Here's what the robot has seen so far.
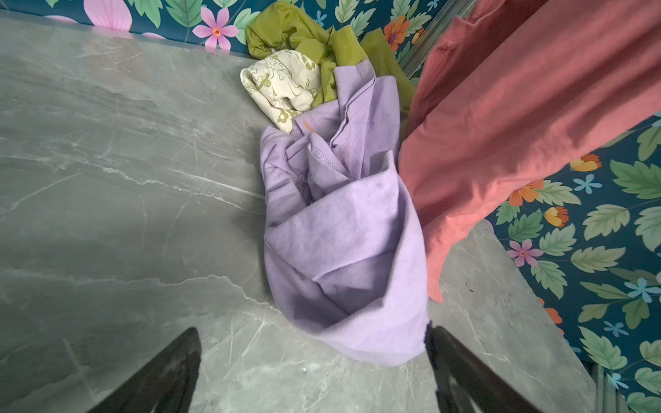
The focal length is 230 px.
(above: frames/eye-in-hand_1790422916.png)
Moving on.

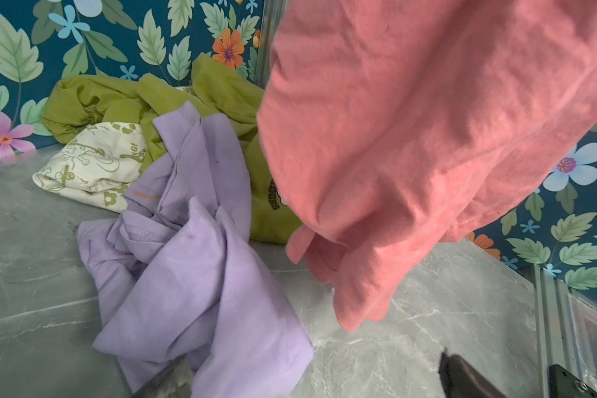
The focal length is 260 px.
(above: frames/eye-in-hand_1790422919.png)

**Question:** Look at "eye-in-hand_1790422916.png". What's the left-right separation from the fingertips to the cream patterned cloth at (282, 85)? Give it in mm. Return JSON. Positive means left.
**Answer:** {"left_mm": 40}

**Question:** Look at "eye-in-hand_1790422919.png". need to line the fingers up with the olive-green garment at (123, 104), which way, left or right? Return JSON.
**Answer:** {"value": "left"}

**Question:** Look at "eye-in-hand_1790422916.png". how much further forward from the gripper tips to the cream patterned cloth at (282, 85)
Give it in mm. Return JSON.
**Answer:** {"value_mm": 261}

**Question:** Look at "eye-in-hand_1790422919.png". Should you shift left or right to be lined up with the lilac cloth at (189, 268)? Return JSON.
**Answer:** {"value": "left"}

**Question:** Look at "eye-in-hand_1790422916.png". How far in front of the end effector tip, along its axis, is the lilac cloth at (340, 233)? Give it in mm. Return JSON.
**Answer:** {"value_mm": 102}

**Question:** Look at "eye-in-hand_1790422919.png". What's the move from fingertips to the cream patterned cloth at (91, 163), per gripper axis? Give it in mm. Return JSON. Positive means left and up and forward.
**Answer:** {"left_mm": 257, "up_mm": 11, "forward_mm": 233}

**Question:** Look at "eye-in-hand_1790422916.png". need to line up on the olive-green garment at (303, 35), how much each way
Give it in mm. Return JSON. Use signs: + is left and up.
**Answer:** {"left_mm": 16, "up_mm": 153}

